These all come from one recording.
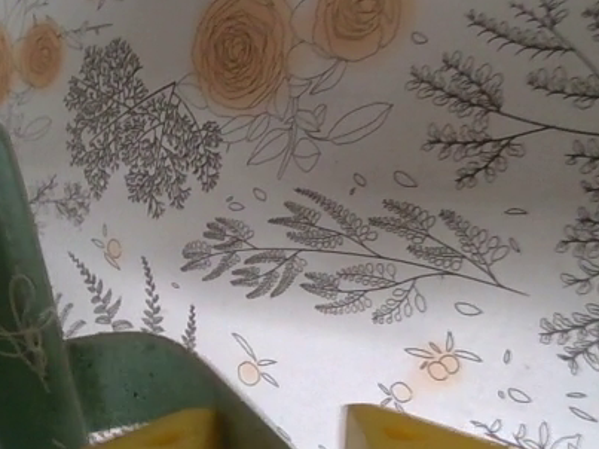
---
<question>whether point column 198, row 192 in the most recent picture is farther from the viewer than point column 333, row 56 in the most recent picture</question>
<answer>yes</answer>
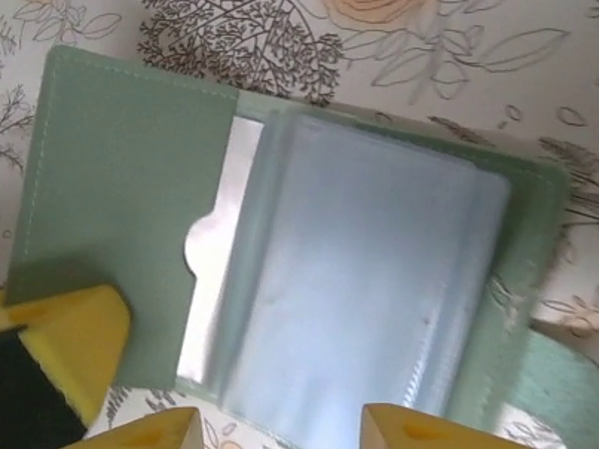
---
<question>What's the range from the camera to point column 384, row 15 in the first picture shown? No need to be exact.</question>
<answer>Estimated at 0.16 m.</answer>
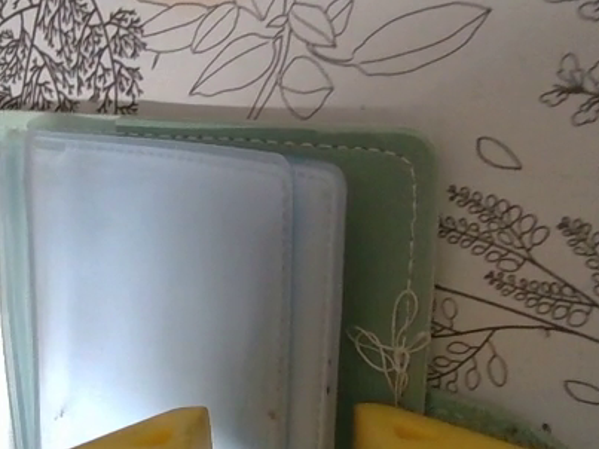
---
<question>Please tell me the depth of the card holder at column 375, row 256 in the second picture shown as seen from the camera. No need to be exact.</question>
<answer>0.16 m from the camera.</answer>
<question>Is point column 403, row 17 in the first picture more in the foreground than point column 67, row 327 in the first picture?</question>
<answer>yes</answer>
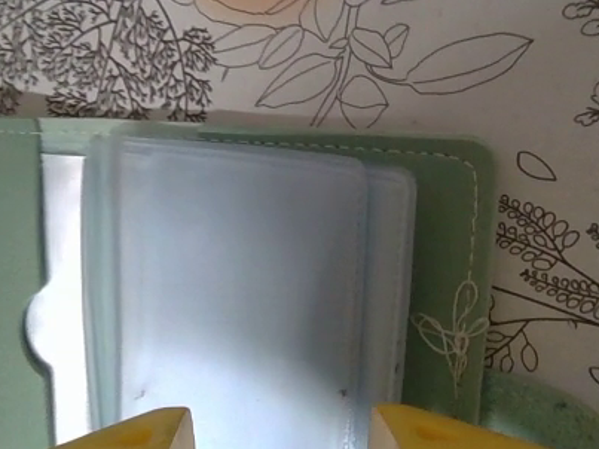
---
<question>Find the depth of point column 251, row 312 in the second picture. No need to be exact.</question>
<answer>Somewhere near 0.18 m.</answer>
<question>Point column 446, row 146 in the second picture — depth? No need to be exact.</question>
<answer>Approximately 0.16 m.</answer>
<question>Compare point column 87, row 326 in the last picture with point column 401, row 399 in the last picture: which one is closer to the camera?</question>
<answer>Point column 401, row 399 in the last picture is closest.</answer>
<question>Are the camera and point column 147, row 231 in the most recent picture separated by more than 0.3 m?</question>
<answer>no</answer>
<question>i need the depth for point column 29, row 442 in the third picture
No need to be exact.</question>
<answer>Its depth is about 0.13 m.</answer>
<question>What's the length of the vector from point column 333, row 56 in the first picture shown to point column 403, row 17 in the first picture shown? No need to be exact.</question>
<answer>Somewhere around 0.02 m.</answer>
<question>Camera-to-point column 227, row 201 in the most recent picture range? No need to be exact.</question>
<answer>About 0.11 m.</answer>
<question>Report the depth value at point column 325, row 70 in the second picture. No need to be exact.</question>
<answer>0.17 m, roughly.</answer>
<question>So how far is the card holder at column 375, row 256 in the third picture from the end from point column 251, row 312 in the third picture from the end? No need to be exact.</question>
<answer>Looks like 0.05 m.</answer>
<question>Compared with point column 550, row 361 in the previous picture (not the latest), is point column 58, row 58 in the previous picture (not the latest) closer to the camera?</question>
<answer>no</answer>
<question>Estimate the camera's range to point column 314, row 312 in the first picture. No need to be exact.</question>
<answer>Approximately 0.17 m.</answer>
